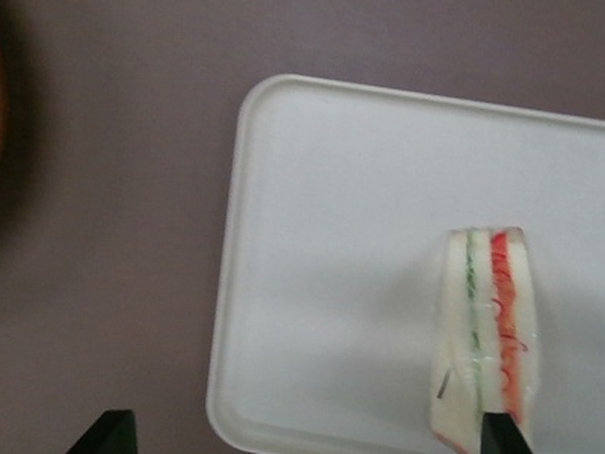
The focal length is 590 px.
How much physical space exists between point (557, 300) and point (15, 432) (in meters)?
0.414

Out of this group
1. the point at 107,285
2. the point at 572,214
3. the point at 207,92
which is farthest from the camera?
the point at 107,285

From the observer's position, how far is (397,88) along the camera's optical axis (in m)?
0.379

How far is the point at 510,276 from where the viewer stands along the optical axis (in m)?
0.359

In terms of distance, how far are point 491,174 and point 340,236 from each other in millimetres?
108

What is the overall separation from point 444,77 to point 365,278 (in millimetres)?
143

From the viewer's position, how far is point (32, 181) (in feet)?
1.424

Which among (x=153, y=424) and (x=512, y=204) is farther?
(x=153, y=424)

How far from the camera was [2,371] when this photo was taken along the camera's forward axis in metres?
0.462

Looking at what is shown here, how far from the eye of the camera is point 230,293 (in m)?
0.418

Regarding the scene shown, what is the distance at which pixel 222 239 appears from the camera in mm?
415

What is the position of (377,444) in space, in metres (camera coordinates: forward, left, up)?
(0.413, -0.054, -0.155)

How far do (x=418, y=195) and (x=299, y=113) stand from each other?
9.6cm

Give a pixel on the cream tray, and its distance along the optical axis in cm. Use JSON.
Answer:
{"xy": [323, 240], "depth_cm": 40.1}

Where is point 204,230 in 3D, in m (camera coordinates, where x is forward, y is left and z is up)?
(0.417, 0.068, -0.002)

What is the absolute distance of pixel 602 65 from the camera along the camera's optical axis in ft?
1.156

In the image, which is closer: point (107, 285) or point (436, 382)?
point (436, 382)

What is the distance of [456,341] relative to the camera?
358mm

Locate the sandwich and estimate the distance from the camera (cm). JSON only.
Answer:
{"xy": [488, 353], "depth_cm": 33.9}
